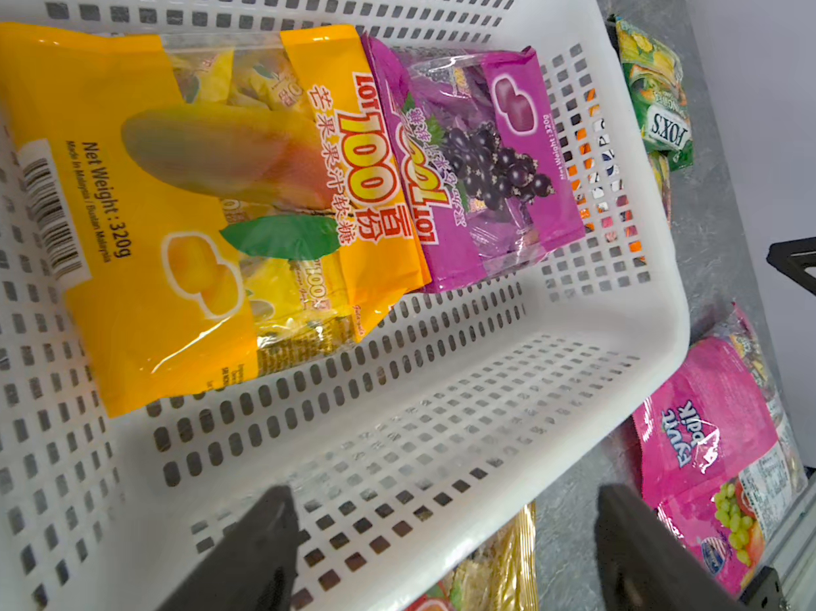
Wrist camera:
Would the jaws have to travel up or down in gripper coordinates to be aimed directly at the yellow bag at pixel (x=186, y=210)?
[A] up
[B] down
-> A
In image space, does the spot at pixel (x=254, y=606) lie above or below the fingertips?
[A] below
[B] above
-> A
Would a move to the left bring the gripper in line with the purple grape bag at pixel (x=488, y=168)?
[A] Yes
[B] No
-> B
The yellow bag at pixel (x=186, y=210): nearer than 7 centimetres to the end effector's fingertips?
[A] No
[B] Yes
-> A
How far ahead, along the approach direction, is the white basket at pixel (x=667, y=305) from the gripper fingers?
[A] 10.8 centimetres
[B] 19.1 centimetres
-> B
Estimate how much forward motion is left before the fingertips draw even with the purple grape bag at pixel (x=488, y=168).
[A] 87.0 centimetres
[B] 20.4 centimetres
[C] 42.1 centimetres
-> B
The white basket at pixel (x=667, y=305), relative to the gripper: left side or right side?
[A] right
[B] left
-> A
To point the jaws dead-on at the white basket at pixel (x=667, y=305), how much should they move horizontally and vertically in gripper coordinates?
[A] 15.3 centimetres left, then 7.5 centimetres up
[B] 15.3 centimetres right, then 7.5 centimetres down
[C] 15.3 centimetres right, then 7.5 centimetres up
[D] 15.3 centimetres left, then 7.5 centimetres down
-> B
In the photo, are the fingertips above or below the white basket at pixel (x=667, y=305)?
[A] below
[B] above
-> A
